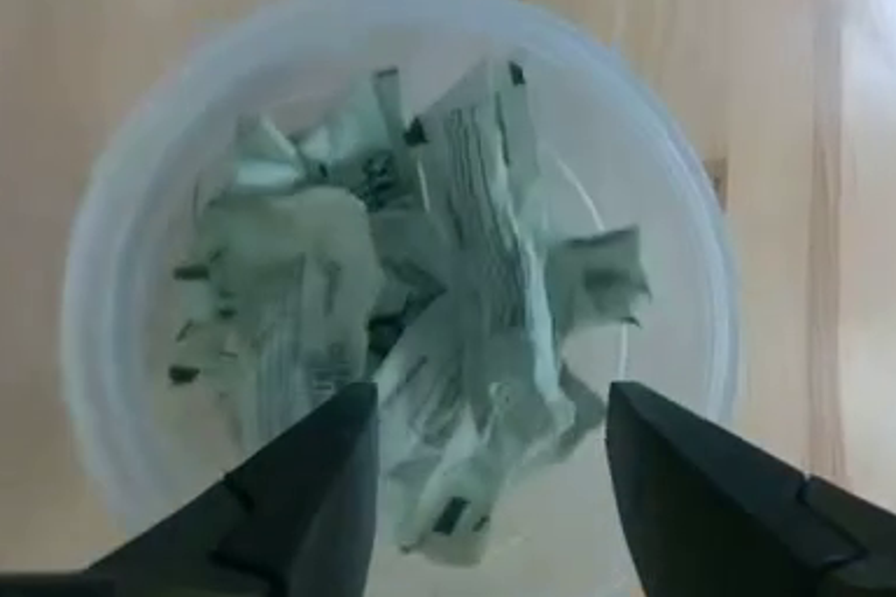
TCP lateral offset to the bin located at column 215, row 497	left 3.1cm
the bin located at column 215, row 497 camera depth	7.2cm
